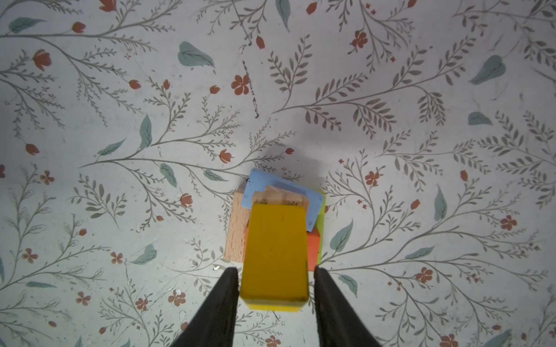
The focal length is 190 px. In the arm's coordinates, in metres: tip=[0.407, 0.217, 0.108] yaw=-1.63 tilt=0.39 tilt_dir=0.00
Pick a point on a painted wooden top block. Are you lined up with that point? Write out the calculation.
Painted wooden top block: at (275, 240)
Spot straight below the gripper: (274, 279)
Gap right in the image ≈ 0.001 m
Gap up in the image ≈ 0.019 m
Image right, in the arm's axes = (cos(yaw), sin(yaw)) = (cos(-1.63), sin(-1.63)) = (-0.059, -0.998)
Image up, in the arm's axes = (-sin(yaw), cos(yaw)) = (0.998, -0.059)
Move = gap right × image right + gap up × image up = 0.001 × (-0.059, -0.998) + 0.019 × (0.998, -0.059) = (0.019, -0.002) m
Target = tip + move = (0.407, 0.217) + (0.019, -0.002) = (0.426, 0.215) m
Length of the move = √(0.019² + (-0.002)²) = 0.019 m
Lined up (within 0.02 m)? 0.019 < 0.02, so yes
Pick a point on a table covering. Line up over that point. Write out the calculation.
Table covering: at (120, 120)
Spot straight below the gripper: (274, 279)
Gap right in the image ≈ -0.138 m
Gap up in the image ≈ 0.086 m
Image right, in the arm's axes = (cos(yaw), sin(yaw)) = (cos(-1.63), sin(-1.63)) = (-0.059, -0.998)
Image up, in the arm's axes = (-sin(yaw), cos(yaw)) = (0.998, -0.059)
Move = gap right × image right + gap up × image up = -0.138 × (-0.059, -0.998) + 0.086 × (0.998, -0.059) = (0.094, 0.133) m
Target = tip + move = (0.407, 0.217) + (0.094, 0.133) = (0.501, 0.350) m
Length of the move = √(0.094² + 0.133²) = 0.163 m
Lined up already (within 0.02 m)? 0.163 ≥ 0.02, so no
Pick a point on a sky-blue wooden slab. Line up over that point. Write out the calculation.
Sky-blue wooden slab: at (314, 204)
Spot straight below the gripper: (274, 279)
Gap right in the image ≈ 0.030 m
Gap up in the image ≈ 0.021 m
Image right, in the arm's axes = (cos(yaw), sin(yaw)) = (cos(-1.63), sin(-1.63)) = (-0.059, -0.998)
Image up, in the arm's axes = (-sin(yaw), cos(yaw)) = (0.998, -0.059)
Move = gap right × image right + gap up × image up = 0.030 × (-0.059, -0.998) + 0.021 × (0.998, -0.059) = (0.019, -0.031) m
Target = tip + move = (0.407, 0.217) + (0.019, -0.031) = (0.426, 0.186) m
Length of the move = √(0.019² + (-0.031)²) = 0.036 m
Lined up already (within 0.02 m)? 0.036 ≥ 0.02, so no
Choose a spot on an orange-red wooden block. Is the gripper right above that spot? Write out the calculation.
Orange-red wooden block: at (313, 249)
Spot straight below the gripper: (274, 279)
Gap right in the image ≈ 0.030 m
Gap up in the image ≈ -0.014 m, ignoring height (the point only appears above the landing spot because of the viewpoint)
Image right, in the arm's axes = (cos(yaw), sin(yaw)) = (cos(-1.63), sin(-1.63)) = (-0.059, -0.998)
Image up, in the arm's axes = (-sin(yaw), cos(yaw)) = (0.998, -0.059)
Move = gap right × image right + gap up × image up = 0.030 × (-0.059, -0.998) + (-0.014) × (0.998, -0.059) = (-0.016, -0.029) m
Target = tip + move = (0.407, 0.217) + (-0.016, -0.029) = (0.391, 0.188) m
Length of the move = √((-0.016)² + (-0.029)²) = 0.033 m
Lined up (within 0.02 m)? 0.033 ≥ 0.02, so no
